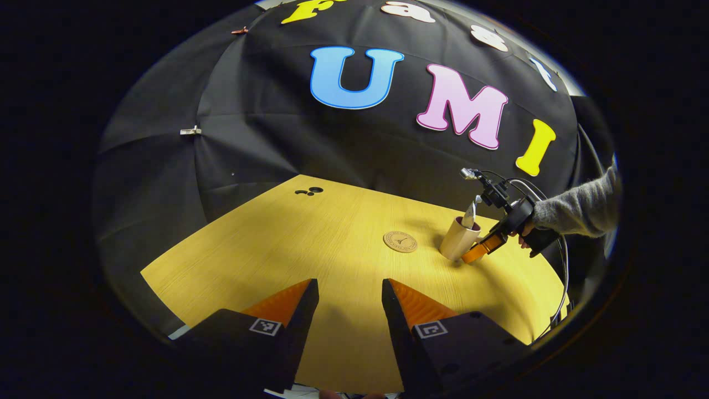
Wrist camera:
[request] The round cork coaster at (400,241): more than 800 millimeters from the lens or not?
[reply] No.
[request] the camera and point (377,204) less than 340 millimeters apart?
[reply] No.
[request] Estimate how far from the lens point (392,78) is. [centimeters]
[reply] Depth: 46.7 centimeters.
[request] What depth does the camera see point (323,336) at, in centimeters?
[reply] Close to 16.8 centimeters.
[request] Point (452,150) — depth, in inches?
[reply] Maybe 22.1 inches.
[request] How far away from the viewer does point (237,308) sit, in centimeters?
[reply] Somewhere near 16.8 centimeters.
